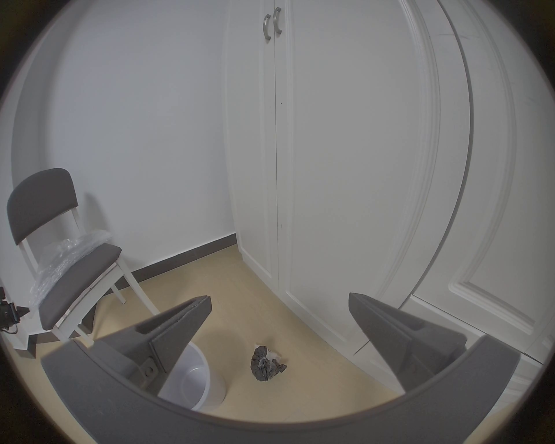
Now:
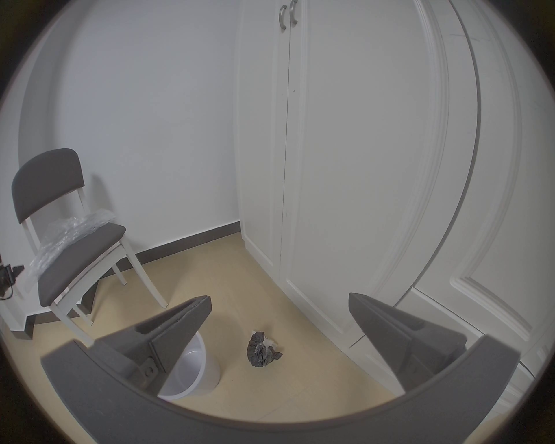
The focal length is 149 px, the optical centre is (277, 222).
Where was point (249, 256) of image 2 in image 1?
[247, 268]
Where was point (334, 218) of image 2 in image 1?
[329, 229]
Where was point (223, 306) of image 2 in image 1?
[223, 321]
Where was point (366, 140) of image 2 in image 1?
[357, 150]
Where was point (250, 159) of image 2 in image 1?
[242, 172]
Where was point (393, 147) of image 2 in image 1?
[385, 155]
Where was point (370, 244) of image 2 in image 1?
[367, 254]
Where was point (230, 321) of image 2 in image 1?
[232, 336]
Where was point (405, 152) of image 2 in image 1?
[397, 160]
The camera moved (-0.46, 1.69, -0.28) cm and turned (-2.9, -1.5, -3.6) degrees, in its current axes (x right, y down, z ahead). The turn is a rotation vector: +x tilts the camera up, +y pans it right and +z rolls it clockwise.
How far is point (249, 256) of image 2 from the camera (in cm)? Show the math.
Same point in image 1: (247, 268)
Lens distortion: small
With the camera's turn undone = (247, 268) rotated by (2.9, 1.5, 3.6) degrees = (249, 258)
Disparity in y = 258 - 256 = 2 px, too small to triangulate
Estimated depth ~ 91.5 cm
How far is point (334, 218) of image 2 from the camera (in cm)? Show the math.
Same point in image 1: (329, 229)
Lens distortion: small
With the camera's turn undone = (329, 229) rotated by (2.9, 1.5, 3.6) degrees = (333, 225)
Disparity in y = 225 - 218 = 7 px, too small to triangulate
Estimated depth ~ 33.2 cm
